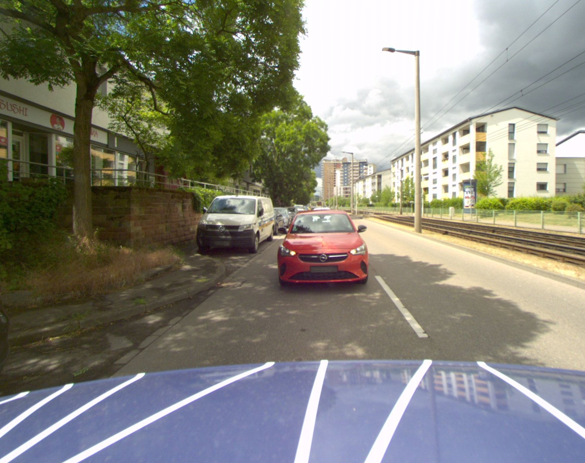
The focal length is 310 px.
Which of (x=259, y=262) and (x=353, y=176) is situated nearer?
(x=259, y=262)

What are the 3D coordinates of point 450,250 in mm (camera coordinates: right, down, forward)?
(5429, 639, 9998)

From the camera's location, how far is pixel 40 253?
19.7 ft

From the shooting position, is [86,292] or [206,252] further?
[206,252]

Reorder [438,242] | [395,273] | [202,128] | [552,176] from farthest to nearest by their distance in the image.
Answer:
[552,176]
[438,242]
[395,273]
[202,128]

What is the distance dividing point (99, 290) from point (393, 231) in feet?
49.2

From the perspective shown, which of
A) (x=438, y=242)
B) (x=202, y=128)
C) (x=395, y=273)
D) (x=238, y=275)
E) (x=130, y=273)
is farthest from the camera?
(x=438, y=242)

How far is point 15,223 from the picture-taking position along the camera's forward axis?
6.41 m

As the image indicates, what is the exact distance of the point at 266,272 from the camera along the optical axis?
7994 millimetres

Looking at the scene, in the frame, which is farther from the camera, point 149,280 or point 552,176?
point 552,176

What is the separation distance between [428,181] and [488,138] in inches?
691

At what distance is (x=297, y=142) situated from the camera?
2938 centimetres

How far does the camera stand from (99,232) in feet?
27.2

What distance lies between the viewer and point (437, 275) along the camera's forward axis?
22.5ft

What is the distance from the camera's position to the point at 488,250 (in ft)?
35.5

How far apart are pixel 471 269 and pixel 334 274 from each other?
13.8ft

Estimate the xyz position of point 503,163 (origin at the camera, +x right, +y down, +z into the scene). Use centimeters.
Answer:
(2951, -937, 3898)

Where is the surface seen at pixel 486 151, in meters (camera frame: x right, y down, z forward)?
(27.06, -11.02, 39.15)

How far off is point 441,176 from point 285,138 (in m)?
33.4

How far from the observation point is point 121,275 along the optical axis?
575 centimetres

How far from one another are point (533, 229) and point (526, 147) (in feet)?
98.9

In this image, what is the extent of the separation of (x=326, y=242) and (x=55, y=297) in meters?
4.27

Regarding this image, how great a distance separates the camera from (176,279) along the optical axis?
22.5ft
